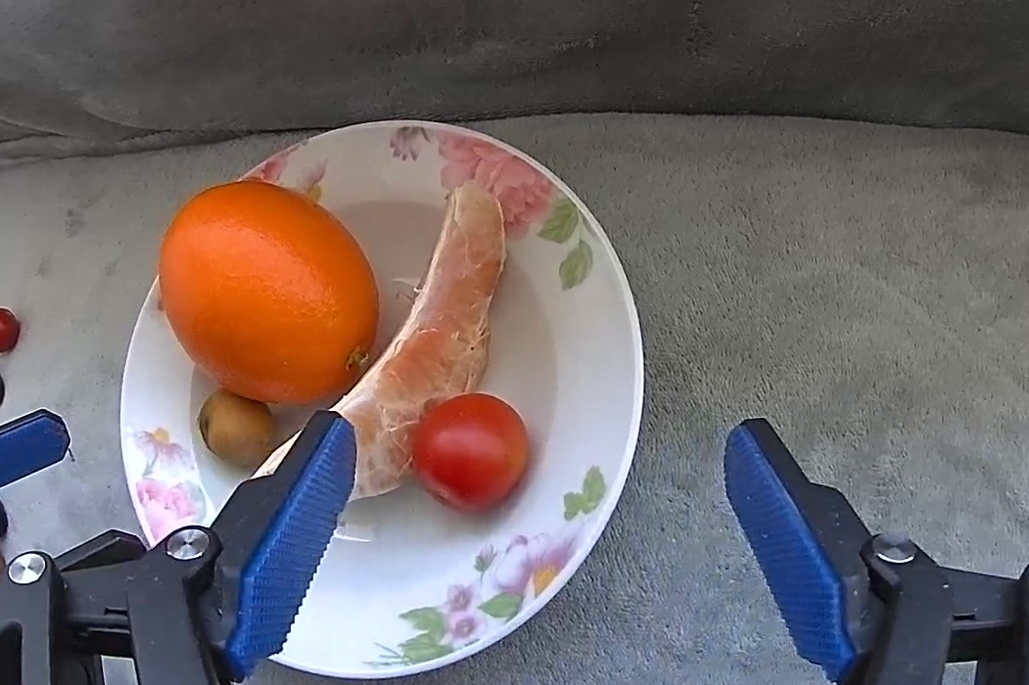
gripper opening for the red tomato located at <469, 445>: 0.031 m
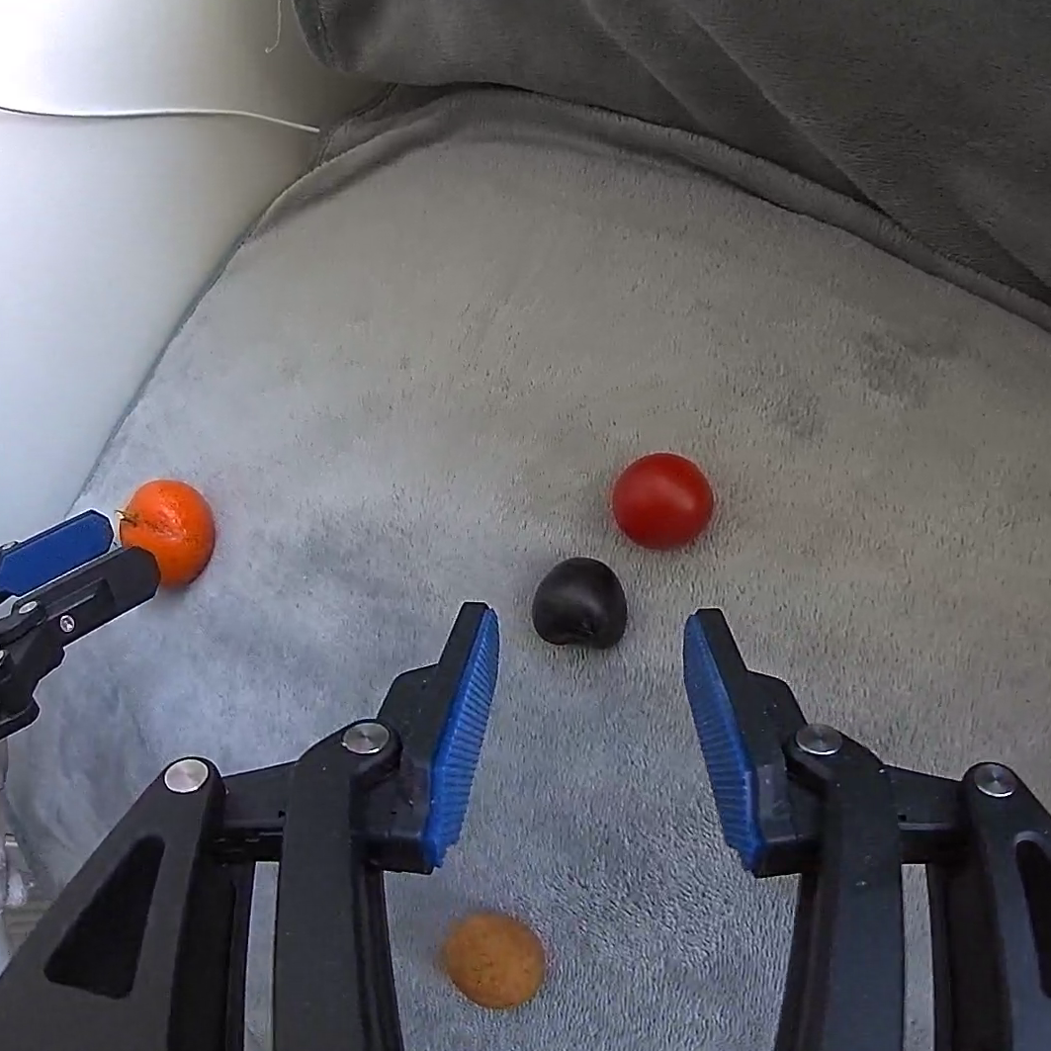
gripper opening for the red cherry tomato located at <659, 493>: 0.024 m
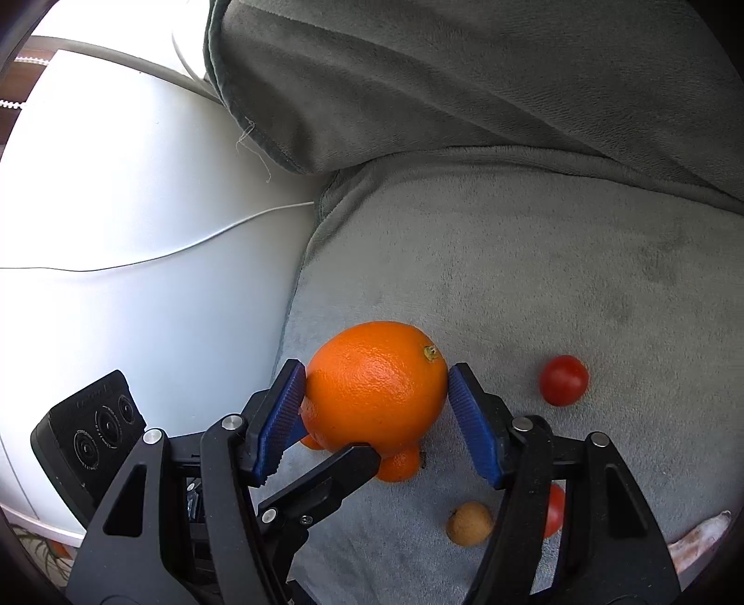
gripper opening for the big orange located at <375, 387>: 0.059 m
